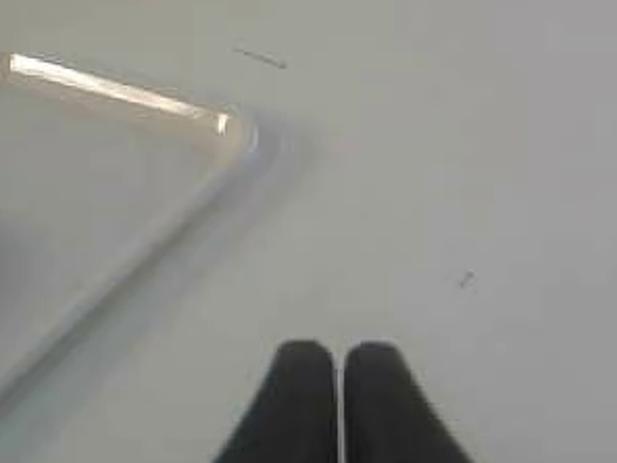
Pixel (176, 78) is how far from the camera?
18.8in
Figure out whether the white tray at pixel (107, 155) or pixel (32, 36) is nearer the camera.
The white tray at pixel (107, 155)
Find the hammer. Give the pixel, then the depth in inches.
Hammer not found
